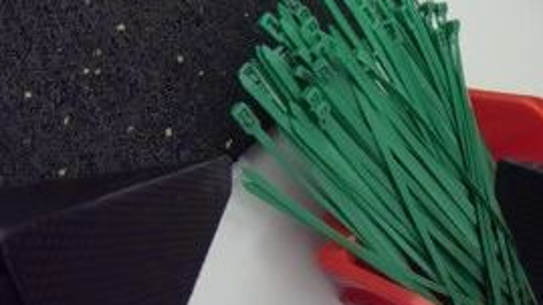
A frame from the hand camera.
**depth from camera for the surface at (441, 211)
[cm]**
26 centimetres

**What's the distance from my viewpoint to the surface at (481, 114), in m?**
0.26 metres

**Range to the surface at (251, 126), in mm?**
209 millimetres

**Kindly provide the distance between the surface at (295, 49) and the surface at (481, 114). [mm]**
131 millimetres

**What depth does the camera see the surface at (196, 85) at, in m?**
0.28 metres

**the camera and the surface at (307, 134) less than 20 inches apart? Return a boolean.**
true

